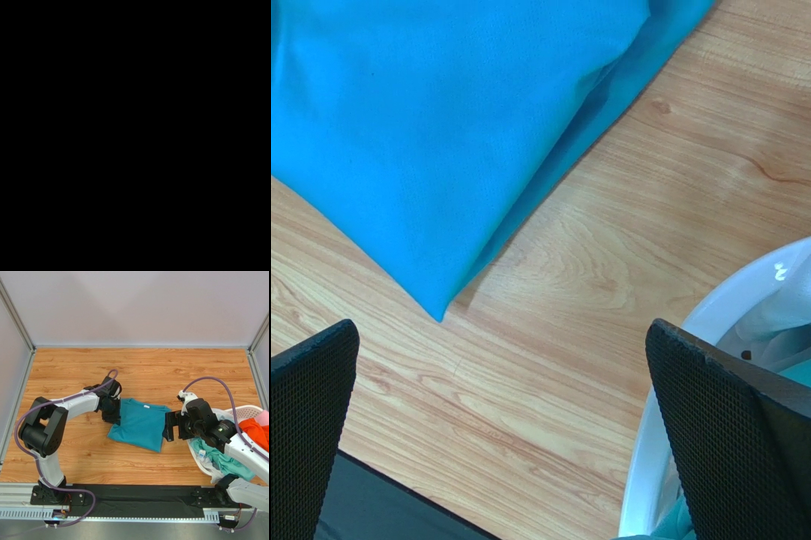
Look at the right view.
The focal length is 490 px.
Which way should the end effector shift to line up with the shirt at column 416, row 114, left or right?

left

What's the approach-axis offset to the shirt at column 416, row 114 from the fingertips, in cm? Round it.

15

